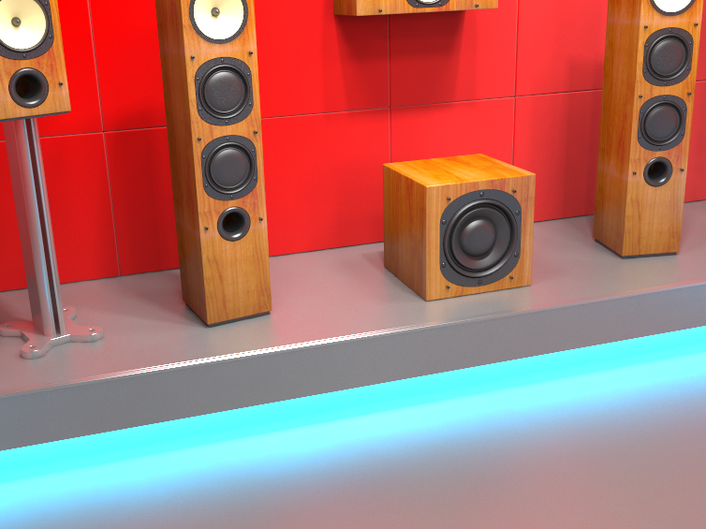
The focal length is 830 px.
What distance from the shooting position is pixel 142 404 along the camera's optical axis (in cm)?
214

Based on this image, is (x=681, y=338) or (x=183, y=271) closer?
(x=183, y=271)

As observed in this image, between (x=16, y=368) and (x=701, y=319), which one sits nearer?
(x=16, y=368)

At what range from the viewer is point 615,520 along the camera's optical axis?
1.93m

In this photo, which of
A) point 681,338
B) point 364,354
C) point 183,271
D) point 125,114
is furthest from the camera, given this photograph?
point 681,338

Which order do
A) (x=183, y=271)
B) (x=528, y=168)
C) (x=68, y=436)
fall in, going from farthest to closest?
1. (x=528, y=168)
2. (x=183, y=271)
3. (x=68, y=436)

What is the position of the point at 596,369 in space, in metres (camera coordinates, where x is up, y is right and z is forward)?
(-0.33, 0.76, 2.64)

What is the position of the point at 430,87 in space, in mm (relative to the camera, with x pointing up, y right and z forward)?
(637, 277, 2992)

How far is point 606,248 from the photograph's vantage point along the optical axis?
2.98 m

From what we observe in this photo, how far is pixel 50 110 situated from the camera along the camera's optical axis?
6.85 feet

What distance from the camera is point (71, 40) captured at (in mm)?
2541

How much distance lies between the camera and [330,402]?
97.2 inches

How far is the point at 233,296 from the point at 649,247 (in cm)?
144

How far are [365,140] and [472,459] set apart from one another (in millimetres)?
1265

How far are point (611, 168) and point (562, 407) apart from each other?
91 cm

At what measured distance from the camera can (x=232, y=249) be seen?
235 cm

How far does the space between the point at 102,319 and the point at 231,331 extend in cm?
42

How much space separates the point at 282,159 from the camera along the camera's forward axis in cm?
289

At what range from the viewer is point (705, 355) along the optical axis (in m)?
2.73

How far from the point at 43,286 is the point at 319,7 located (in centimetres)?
130

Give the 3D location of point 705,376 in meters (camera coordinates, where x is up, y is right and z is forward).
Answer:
(-0.34, 1.07, 2.58)

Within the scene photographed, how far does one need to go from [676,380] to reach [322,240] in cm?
126
